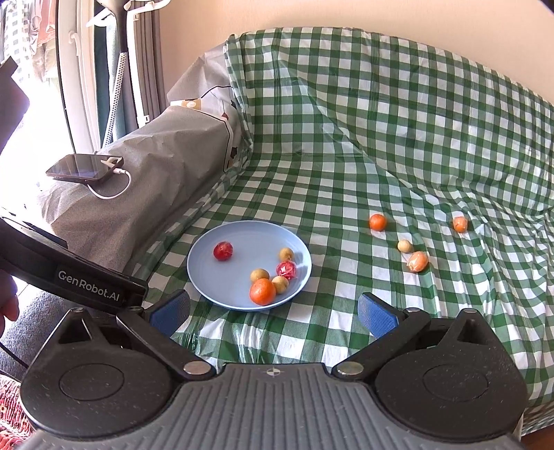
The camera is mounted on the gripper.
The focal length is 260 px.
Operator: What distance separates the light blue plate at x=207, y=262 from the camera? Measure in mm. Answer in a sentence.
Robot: The light blue plate at x=207, y=262 has a depth from the camera of 414 mm.
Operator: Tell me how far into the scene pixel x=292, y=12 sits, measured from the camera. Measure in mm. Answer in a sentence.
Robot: Pixel x=292, y=12 sits 661 mm from the camera.
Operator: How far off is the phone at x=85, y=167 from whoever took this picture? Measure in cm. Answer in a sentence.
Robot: The distance from the camera to the phone at x=85, y=167 is 34 cm.
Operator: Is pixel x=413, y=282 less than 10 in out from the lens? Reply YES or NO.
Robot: NO
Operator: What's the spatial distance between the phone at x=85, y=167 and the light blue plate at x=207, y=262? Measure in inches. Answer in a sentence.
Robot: The actual distance between the phone at x=85, y=167 and the light blue plate at x=207, y=262 is close to 11 in.
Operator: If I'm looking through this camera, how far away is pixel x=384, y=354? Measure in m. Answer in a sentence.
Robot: Relative to the camera, pixel x=384, y=354 sits at a depth of 0.06 m.
